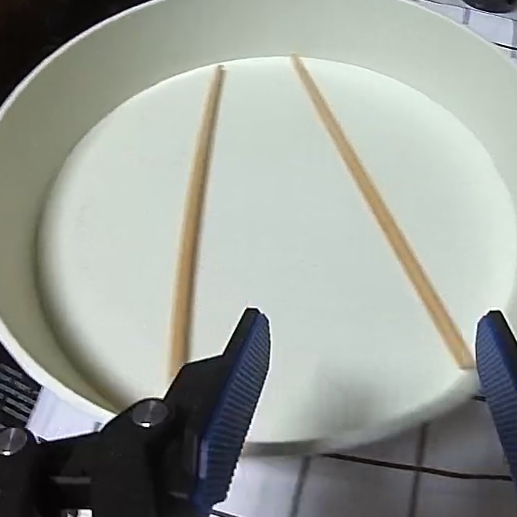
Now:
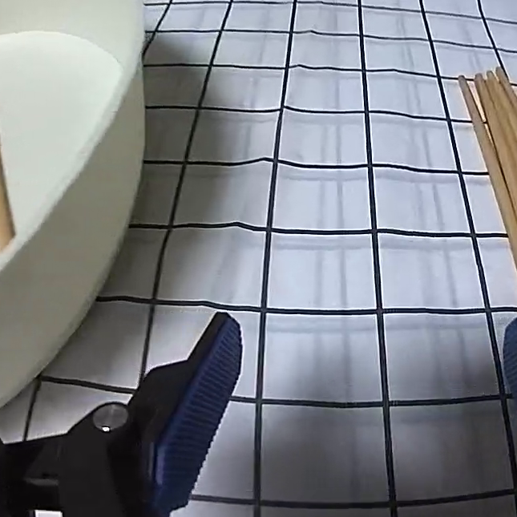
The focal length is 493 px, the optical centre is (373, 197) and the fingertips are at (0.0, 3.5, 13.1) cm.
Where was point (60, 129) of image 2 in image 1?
[446, 187]
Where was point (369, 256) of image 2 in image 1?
out of view
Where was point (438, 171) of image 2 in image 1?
out of view
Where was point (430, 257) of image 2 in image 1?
out of view
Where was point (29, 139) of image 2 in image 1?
[411, 186]
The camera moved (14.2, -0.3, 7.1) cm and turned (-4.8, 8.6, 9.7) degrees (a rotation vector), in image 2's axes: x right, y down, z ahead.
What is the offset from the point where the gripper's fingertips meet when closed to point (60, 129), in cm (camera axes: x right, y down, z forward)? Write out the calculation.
In image 1: (446, 187)
Lens distortion: too large to triangulate
Depth by eye ≈ 20.8 cm
Right of the camera ≈ -15.6 cm
Down from the camera ≈ -3.4 cm
Offset = (right, down, depth) − fingertips = (-15.6, -3.4, 20.8) − (0.0, 3.5, 13.1) = (-15.6, -6.9, 7.7) cm
Would closing now pinch that exact spot? no
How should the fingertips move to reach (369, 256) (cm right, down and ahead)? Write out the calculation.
In image 1: out of view, so can't triangulate
Depth by eye ≈ 21.5 cm
Right of the camera = (x − centre x) × depth ÷ focal length = (369 − 373) × 21.5 ÷ 493 = -0.2 cm
Down from the camera = (y − centre y) × depth ÷ focal length = (256 − 197) × 21.5 ÷ 493 = 2.6 cm
Offset = (right, down, depth) − fingertips = (-0.2, 2.6, 21.5) − (0.0, 3.5, 13.1) = (-0.2, -0.9, 8.4) cm
Would closing now pinch that exact spot? no
